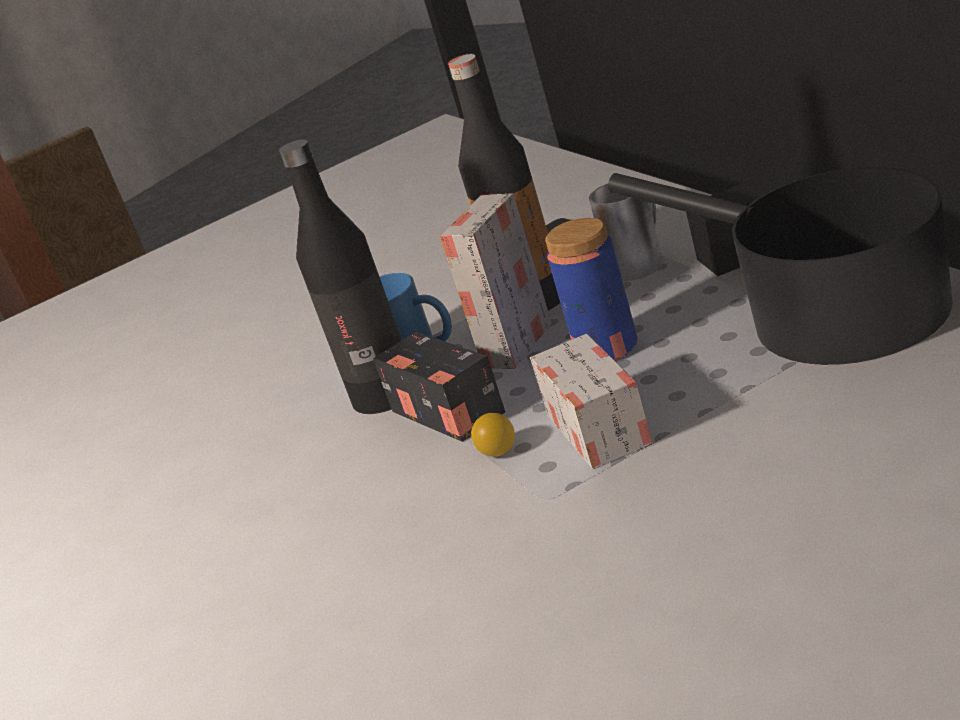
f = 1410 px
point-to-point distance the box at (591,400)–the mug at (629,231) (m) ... 0.37
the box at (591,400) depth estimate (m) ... 1.29
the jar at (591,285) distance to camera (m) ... 1.43
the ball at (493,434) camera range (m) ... 1.36
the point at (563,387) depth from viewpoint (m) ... 1.32
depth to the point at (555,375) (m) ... 1.34
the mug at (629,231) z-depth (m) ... 1.60
